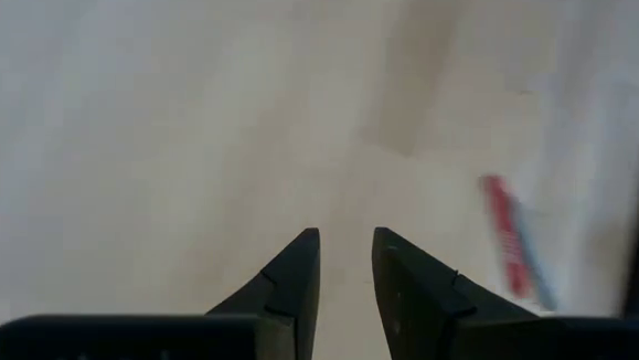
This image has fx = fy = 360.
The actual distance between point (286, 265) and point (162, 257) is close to 15.6 cm.
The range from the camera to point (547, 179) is 27.0 cm.
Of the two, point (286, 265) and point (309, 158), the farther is point (309, 158).
